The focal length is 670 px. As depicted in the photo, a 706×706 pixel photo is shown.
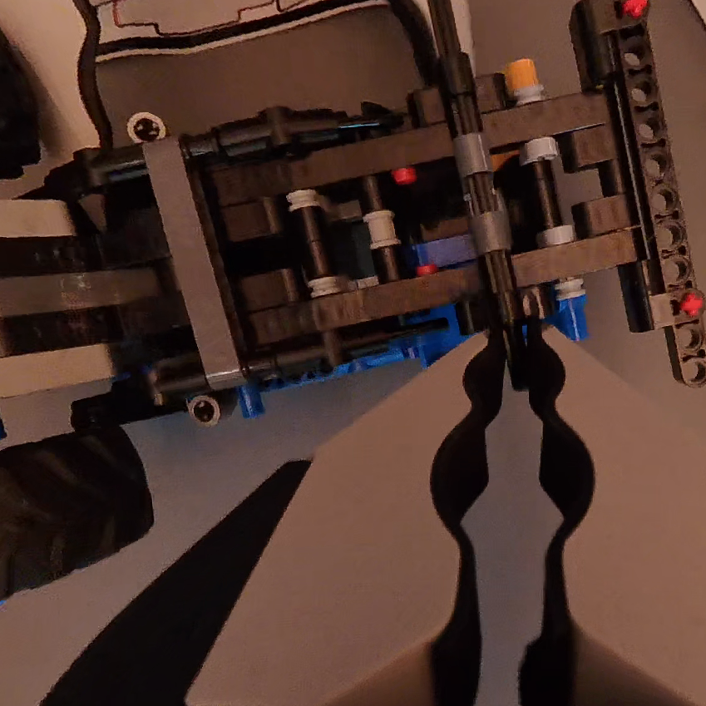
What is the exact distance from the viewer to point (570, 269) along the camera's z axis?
14.6cm

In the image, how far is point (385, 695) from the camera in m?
0.065

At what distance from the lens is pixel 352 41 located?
250 millimetres

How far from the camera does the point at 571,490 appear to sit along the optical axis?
0.307ft

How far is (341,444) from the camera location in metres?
0.100
